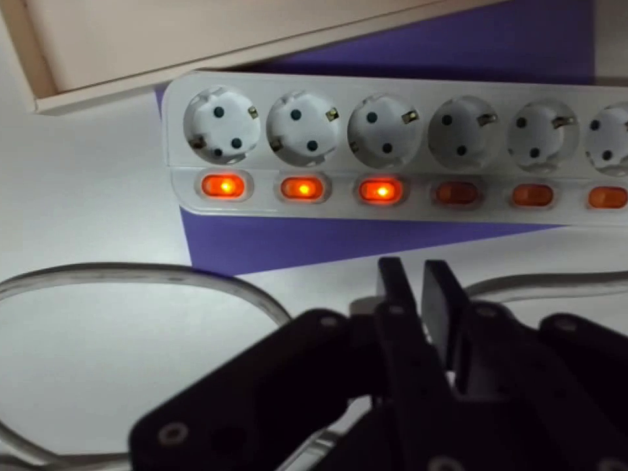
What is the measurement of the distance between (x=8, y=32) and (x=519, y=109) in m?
0.266

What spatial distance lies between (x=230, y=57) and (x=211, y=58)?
3.3 cm

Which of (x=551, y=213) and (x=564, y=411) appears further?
(x=551, y=213)

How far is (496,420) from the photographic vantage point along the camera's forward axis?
0.090 meters

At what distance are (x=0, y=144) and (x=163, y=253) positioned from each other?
0.362 feet

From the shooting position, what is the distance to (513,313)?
1.018 ft

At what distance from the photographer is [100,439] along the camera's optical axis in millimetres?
327

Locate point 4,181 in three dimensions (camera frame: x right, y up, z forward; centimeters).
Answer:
(-18.3, 3.2, 29.0)

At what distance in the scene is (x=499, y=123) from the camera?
24.9 cm

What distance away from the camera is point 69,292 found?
304 mm

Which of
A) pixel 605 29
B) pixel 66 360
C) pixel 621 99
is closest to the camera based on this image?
pixel 621 99

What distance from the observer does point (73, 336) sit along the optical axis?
0.311 meters

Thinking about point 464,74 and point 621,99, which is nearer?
point 621,99

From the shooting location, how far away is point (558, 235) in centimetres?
30.1

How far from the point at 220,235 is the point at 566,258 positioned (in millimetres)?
220

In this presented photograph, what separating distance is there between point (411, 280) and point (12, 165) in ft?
0.823

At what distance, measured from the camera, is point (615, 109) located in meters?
0.256

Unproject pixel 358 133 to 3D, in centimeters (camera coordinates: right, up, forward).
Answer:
(2.5, 5.6, 26.5)

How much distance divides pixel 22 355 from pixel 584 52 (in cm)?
39.4

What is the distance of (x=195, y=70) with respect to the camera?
253mm

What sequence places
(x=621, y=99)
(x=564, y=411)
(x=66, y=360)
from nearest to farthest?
(x=564, y=411) < (x=621, y=99) < (x=66, y=360)

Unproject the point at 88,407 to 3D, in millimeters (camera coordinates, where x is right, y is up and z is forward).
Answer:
(-149, -114, 322)

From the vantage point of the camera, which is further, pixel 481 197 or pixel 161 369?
pixel 161 369
